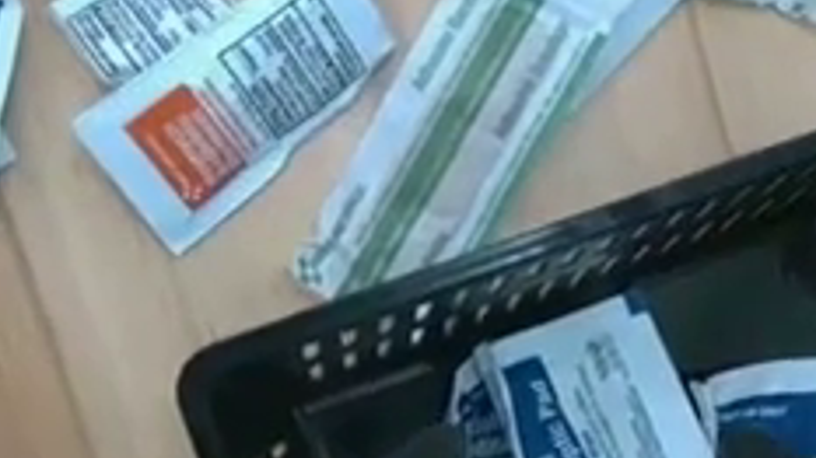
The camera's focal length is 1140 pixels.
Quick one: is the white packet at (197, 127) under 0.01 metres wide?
no
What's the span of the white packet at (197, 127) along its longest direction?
0.065 metres
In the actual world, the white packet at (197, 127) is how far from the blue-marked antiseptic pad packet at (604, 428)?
0.102 metres
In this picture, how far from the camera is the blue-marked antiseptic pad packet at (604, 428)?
0.229 metres
